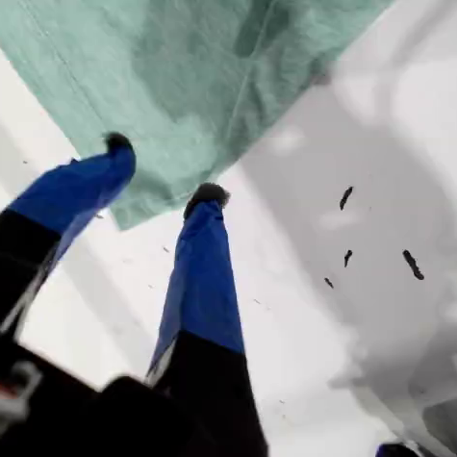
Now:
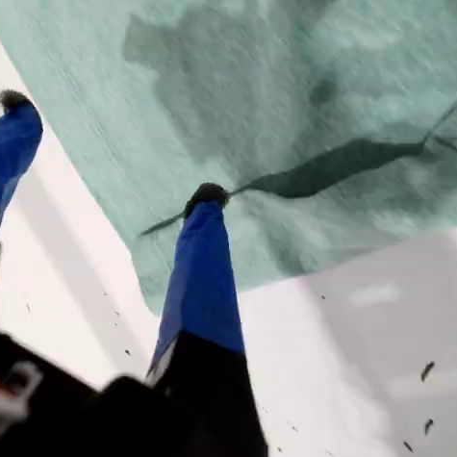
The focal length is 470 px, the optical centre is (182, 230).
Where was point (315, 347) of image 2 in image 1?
[236, 188]
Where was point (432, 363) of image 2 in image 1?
[350, 188]
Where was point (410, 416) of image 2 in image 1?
[330, 249]
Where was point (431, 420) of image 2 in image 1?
[350, 251]
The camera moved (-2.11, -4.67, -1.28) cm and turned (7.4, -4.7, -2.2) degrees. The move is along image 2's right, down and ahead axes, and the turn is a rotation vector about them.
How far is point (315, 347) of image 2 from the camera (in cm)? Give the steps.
In image 1: (236, 188)
Lens distortion: small
Corrected for the turn = (236, 188) rotated by (-7.4, 4.7, 2.2) degrees = (276, 252)
Shift in y = 252 - 347 = -95 px
Pixels from centre = 252 - 230 = 22 px
Depth = (focal length * move down - pixels from centre * move ahead) / shift = (470 * (-4.67) - 22 * (-1.28)) / (-95) = (-2194.9 - (-28.16)) / (-95) = -2166.74 / (-95) = 22.8 cm
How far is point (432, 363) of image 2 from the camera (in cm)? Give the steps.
In image 1: (350, 188)
Lens distortion: small
Corrected for the turn = (350, 188) rotated by (-7.4, 4.7, 2.2) degrees = (395, 256)
Shift in y = 256 - 363 = -107 px
Pixels from centre = 256 - 230 = 26 px
Depth = (focal length * move down - pixels from centre * move ahead) / shift = (470 * (-4.67) - 26 * (-1.28)) / (-107) = (-2194.9 - (-33.28)) / (-107) = -2161.62 / (-107) = 20.2 cm
